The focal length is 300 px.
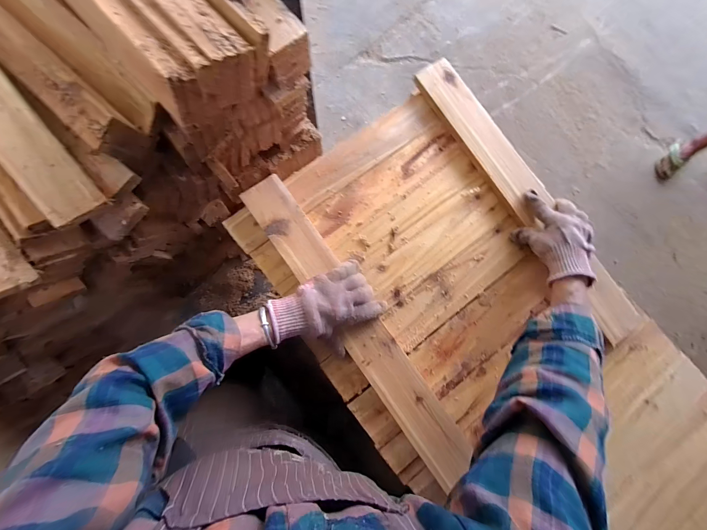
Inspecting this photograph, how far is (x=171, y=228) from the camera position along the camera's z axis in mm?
615

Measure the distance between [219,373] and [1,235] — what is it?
39.4 centimetres

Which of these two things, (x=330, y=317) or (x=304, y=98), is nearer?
(x=330, y=317)

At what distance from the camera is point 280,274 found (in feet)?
1.63

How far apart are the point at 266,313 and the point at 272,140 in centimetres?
40.6

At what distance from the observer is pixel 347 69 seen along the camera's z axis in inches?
59.36

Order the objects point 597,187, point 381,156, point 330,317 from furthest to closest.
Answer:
1. point 597,187
2. point 381,156
3. point 330,317

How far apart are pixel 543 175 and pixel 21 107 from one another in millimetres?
1777

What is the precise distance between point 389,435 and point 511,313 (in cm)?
28.4

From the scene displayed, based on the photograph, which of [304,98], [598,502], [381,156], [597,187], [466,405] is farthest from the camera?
[597,187]

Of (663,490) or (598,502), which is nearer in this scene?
(598,502)

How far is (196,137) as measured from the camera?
46.6 cm

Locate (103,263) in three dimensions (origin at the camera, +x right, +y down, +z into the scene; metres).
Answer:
(-0.501, -0.003, 0.599)

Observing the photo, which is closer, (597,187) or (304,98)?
(304,98)

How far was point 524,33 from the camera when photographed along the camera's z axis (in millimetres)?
1597

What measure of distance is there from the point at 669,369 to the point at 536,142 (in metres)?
1.41

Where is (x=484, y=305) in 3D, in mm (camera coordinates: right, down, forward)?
(222, 70, 507)

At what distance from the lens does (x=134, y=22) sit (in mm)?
382

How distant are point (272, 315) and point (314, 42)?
1622mm

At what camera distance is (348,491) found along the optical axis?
27.4 centimetres

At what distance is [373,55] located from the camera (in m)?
1.54

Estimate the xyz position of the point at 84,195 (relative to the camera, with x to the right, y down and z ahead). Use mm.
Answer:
(-398, -103, 442)

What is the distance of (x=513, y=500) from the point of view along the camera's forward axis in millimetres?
249
